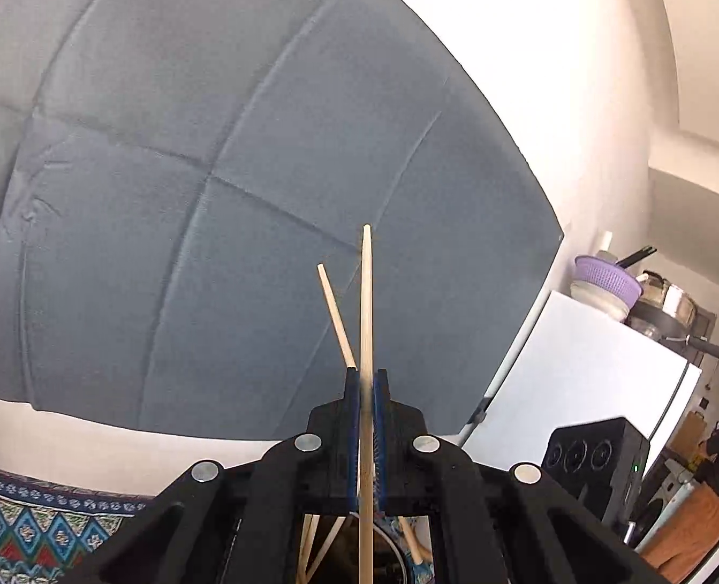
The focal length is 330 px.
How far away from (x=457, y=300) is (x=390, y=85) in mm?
369

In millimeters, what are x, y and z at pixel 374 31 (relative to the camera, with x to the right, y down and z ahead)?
(16, -293, 286)

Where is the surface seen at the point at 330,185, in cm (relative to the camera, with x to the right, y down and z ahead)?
(-3.1, -11.5, 34.2)

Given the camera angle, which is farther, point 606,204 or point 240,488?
point 606,204

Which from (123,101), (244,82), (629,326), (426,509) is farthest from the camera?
(629,326)

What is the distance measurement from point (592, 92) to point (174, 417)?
3.735 ft

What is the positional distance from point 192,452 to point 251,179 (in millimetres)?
343

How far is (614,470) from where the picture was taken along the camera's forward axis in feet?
0.380

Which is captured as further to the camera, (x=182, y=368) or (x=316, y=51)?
(x=182, y=368)

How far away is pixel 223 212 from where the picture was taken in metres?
0.286

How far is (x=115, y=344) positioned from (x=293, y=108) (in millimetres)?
295

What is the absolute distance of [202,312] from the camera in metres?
0.311

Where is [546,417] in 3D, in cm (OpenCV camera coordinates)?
(49.9, 33.2, 73.2)

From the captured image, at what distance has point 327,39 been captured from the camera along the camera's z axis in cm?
26.7

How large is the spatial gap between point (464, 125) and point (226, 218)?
0.345m

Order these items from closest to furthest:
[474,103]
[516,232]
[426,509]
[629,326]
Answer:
1. [426,509]
2. [474,103]
3. [516,232]
4. [629,326]

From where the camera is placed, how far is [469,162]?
44.8cm

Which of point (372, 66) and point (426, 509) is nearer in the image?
point (426, 509)

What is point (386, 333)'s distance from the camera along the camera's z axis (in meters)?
0.482

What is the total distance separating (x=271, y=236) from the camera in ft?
1.068

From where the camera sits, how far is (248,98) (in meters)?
0.256

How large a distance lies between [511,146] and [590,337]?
0.551m

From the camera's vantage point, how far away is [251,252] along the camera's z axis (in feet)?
1.050
